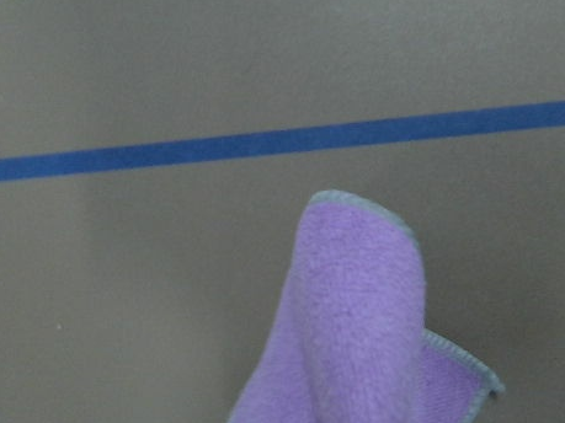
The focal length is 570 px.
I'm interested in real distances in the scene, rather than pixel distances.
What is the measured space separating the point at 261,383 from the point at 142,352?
5.7cm

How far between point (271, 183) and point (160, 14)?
0.297ft

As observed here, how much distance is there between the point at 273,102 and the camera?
0.25m

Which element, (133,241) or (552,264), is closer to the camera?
(552,264)

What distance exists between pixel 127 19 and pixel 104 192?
0.256 feet

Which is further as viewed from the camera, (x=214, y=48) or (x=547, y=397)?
(x=214, y=48)

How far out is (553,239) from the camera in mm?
227

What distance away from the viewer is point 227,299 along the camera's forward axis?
247mm

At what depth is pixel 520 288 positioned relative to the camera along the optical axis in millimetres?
228

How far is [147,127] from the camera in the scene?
0.26 m

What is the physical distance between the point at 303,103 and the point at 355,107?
2.2cm

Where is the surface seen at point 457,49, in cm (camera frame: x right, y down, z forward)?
(7.3, -6.8, 23.4)

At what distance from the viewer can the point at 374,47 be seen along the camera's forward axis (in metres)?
0.24

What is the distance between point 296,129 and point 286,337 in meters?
0.09

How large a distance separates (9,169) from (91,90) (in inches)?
2.06

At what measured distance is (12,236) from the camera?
0.26 m

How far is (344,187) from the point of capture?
24.0 cm

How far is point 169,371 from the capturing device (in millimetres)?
251

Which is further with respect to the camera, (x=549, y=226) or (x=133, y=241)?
(x=133, y=241)

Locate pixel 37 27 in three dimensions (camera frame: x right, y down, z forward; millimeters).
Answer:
(-111, -84, 263)

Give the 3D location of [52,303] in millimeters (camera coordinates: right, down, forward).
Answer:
(-103, 41, 260)
